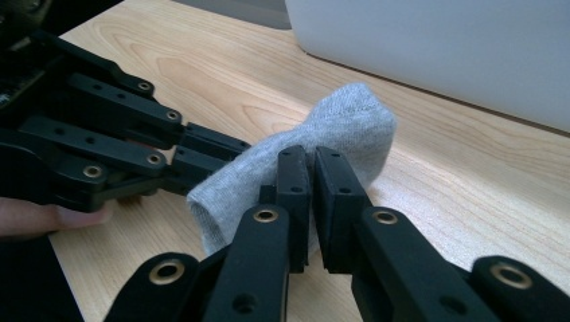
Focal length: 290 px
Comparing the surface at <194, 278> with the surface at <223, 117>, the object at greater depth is the surface at <223, 117>.
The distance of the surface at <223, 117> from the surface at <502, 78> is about 0.158 m.
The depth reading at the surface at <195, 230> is 0.150 m.
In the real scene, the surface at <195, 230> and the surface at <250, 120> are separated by 0.079 m, point to point.
